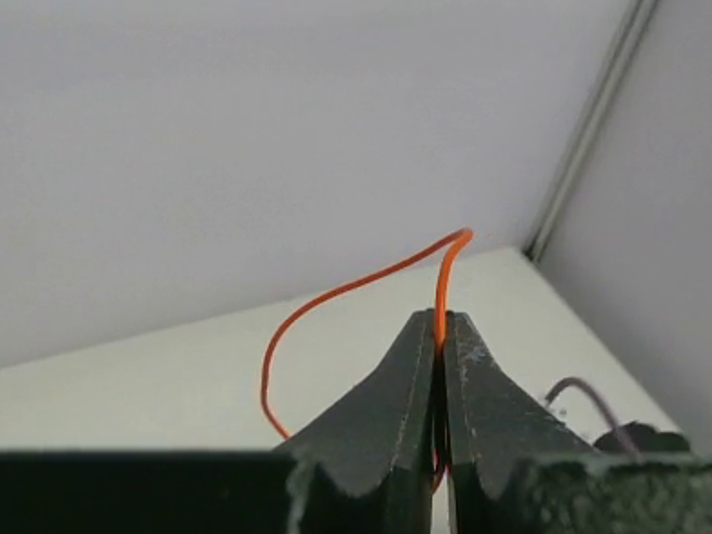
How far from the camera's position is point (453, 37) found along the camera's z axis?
80.5 cm

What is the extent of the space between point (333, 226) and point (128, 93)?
331 mm

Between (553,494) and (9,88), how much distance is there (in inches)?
26.87

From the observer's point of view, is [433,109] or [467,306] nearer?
[433,109]

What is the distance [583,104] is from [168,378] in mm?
675

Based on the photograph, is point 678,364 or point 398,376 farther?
point 678,364

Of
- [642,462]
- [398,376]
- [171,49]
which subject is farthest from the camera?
[171,49]

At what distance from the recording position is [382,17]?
74.2 centimetres

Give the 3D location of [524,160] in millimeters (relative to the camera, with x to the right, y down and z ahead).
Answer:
(246, -156, 1030)

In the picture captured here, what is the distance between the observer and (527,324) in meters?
1.03

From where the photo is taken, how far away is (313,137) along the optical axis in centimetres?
81.3

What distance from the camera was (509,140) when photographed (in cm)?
98.1

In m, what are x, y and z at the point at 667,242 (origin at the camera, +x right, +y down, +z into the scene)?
(0.436, -0.033, 0.956)

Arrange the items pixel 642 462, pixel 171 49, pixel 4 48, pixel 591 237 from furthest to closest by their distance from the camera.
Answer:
pixel 591 237 > pixel 171 49 > pixel 4 48 > pixel 642 462

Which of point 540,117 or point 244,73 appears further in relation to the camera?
point 540,117

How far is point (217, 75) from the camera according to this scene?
704mm

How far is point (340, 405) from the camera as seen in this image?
0.09 metres

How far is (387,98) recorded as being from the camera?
0.82 m

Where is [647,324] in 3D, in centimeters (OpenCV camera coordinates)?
(43.0, 8.6, 101.4)

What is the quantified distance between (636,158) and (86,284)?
72.8 cm

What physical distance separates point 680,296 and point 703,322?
49 mm

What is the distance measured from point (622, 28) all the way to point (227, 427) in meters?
0.72

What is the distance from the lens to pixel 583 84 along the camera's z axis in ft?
3.18
